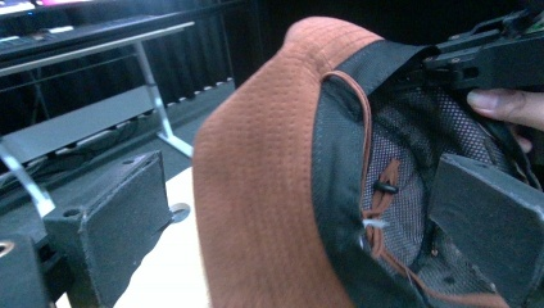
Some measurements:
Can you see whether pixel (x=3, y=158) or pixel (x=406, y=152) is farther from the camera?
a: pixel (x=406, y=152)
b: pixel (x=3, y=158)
b
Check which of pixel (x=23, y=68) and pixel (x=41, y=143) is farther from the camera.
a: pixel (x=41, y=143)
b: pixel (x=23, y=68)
a
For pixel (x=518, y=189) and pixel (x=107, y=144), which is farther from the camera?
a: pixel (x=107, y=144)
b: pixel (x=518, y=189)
a
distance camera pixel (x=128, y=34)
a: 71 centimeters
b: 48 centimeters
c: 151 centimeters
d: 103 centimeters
d
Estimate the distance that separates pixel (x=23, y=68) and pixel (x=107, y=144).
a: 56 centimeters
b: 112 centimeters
b
